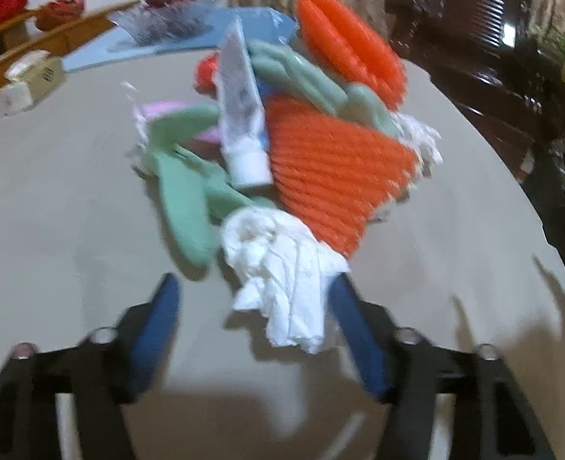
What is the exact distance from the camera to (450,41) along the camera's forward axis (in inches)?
48.29

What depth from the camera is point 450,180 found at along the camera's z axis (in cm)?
22.3

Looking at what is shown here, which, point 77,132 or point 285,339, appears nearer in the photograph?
point 285,339

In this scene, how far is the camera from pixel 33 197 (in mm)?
194

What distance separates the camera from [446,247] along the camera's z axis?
0.177m

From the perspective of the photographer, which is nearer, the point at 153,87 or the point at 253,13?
the point at 153,87

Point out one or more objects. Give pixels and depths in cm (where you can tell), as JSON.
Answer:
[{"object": "white squeezed tube", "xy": [240, 113], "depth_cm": 19.0}, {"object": "orange foam fruit net", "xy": [331, 175]}, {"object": "grey desk", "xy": [15, 228], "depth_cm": 17.0}, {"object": "crumpled white paper tissue", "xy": [283, 276], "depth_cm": 11.7}, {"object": "pale green rubber glove", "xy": [183, 199], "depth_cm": 15.3}]

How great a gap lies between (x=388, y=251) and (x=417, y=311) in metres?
0.042

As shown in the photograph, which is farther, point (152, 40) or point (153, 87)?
point (152, 40)

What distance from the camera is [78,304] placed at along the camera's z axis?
0.455 ft

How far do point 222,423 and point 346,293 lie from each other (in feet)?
0.261

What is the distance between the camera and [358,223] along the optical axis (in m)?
0.133

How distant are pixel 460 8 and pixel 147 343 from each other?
6.388 ft

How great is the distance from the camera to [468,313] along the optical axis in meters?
0.145

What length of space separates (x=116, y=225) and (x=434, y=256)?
0.693 ft

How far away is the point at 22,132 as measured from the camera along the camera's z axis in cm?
27.8

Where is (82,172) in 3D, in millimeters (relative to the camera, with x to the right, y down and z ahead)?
(-178, -49, 216)

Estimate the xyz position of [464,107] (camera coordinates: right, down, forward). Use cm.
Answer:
(80.0, -50.2, 101.9)
